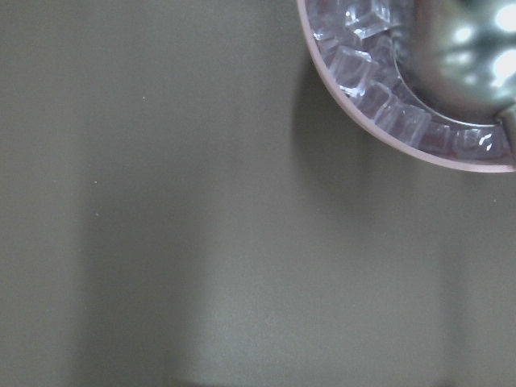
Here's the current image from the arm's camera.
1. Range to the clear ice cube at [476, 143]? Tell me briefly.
Somewhere near 19.9 cm.
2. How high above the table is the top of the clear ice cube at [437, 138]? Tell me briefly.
Its top is 8.3 cm up.
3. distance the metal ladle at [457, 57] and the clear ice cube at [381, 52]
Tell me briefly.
About 4.5 cm apart.
